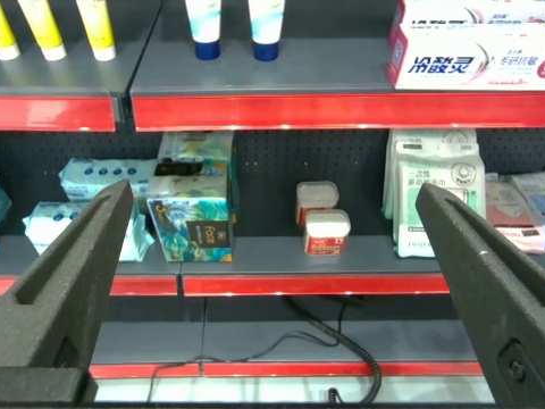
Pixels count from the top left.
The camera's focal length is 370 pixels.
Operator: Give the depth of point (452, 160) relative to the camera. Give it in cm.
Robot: The depth is 76.9 cm.
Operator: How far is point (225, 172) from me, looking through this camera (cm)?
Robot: 63.2 cm, roughly.
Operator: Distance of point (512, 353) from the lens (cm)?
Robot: Roughly 8.3 cm.
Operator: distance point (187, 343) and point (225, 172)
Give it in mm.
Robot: About 552 mm, straight-line.
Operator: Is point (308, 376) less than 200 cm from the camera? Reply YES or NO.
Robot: YES
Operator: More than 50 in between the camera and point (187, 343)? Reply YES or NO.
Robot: NO
